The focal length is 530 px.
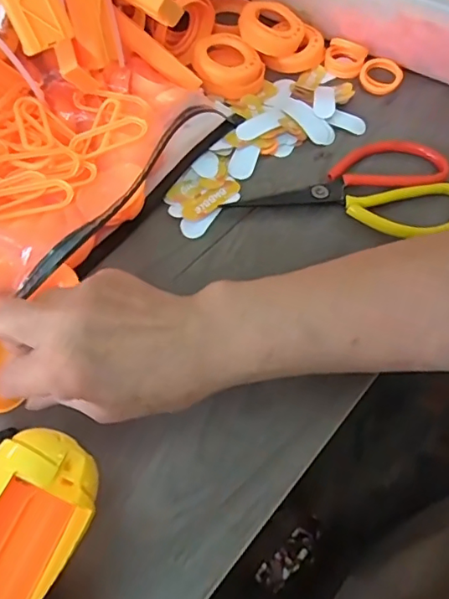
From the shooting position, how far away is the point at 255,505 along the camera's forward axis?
0.956 feet

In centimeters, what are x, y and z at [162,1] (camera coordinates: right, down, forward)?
(-4.1, -20.0, 32.5)

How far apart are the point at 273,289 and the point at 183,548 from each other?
0.13 metres

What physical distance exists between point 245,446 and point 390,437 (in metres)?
0.20

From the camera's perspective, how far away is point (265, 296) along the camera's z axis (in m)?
0.27

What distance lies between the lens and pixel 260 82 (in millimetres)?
422

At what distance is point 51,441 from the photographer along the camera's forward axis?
0.20m

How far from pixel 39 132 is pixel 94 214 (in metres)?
0.08

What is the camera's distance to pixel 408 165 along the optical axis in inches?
15.74

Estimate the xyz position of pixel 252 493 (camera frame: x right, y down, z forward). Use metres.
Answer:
(0.014, 0.098, 0.294)

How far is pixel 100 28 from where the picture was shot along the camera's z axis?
340 mm

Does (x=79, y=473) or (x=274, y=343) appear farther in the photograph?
(x=274, y=343)

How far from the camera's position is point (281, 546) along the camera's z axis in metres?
0.49

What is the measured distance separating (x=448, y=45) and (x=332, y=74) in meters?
0.10

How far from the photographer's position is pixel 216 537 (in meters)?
0.28

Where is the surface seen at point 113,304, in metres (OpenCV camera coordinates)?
(-0.054, 0.001, 0.261)

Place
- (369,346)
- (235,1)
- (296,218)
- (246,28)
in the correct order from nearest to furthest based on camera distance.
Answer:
(369,346)
(296,218)
(246,28)
(235,1)

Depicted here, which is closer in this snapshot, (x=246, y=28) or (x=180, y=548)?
(x=180, y=548)

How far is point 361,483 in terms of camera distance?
43.6cm

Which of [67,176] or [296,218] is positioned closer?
[67,176]

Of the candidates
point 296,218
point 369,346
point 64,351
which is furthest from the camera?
point 296,218

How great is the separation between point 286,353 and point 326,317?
0.086 feet

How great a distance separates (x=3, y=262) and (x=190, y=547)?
0.17 m
